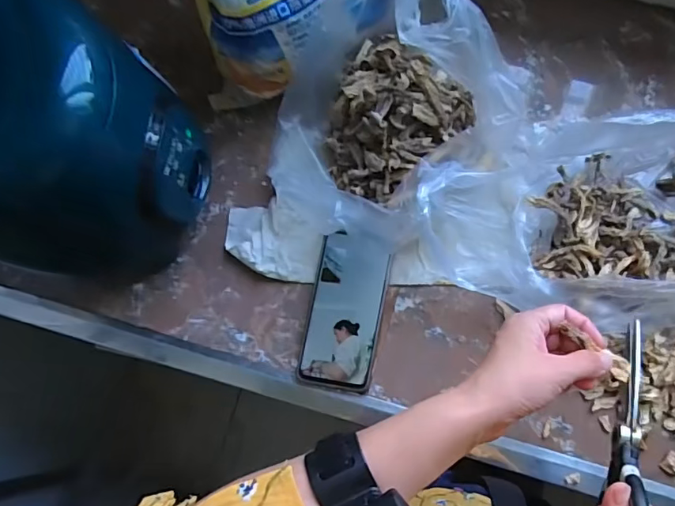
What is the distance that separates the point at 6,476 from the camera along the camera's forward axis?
3.624 feet

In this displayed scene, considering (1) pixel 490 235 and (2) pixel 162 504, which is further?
(1) pixel 490 235

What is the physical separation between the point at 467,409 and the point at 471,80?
0.306m

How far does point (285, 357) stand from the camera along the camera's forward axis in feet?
1.746

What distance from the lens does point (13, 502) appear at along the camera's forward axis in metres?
1.085

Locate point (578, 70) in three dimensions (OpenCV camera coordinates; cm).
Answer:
(27.8, -20.8, 55.4)

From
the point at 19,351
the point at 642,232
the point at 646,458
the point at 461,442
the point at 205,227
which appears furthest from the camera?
the point at 19,351

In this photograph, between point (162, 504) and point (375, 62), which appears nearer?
point (162, 504)

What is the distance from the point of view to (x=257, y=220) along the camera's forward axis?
58.1 centimetres

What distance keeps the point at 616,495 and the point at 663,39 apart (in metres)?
0.524

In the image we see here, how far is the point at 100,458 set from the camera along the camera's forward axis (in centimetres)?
125.7

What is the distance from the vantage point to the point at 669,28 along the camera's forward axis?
541 millimetres

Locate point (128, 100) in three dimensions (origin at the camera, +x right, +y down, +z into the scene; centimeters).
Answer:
(-16.1, -11.8, 46.1)

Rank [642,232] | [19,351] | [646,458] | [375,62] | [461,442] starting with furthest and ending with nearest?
[19,351]
[375,62]
[642,232]
[646,458]
[461,442]

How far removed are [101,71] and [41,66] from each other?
64 millimetres

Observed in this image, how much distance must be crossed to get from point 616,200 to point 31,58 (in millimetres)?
540

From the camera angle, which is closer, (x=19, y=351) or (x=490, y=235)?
(x=490, y=235)

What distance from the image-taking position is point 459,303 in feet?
1.650

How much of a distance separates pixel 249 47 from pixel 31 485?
42.70 inches

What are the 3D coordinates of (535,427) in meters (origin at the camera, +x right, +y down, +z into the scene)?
(0.198, 0.174, 0.447)

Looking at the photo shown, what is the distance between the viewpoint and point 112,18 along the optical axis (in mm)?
685

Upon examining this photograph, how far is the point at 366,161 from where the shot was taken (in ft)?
1.638

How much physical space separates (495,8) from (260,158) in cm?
33.3
